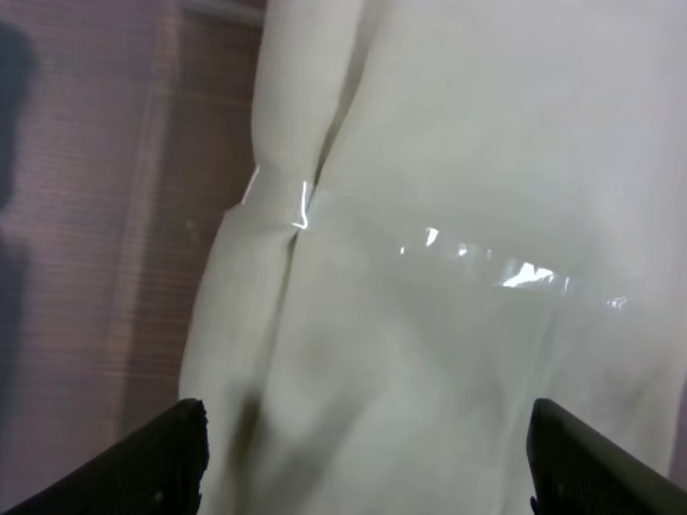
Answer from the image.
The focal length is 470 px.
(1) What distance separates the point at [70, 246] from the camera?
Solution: About 6.6 inches from the camera.
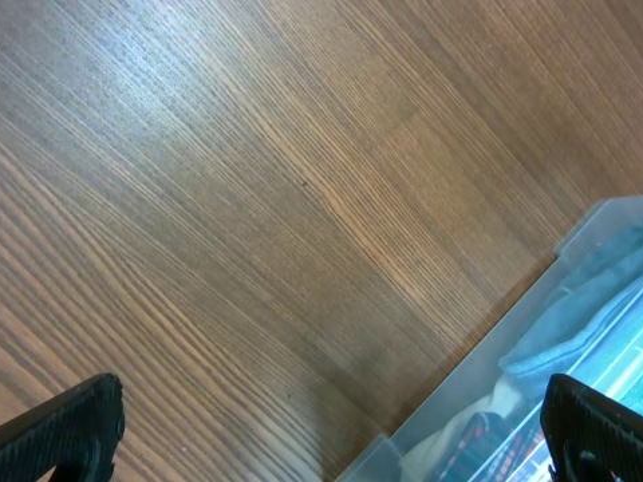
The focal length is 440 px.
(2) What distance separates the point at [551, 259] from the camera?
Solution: About 13.9 inches from the camera.
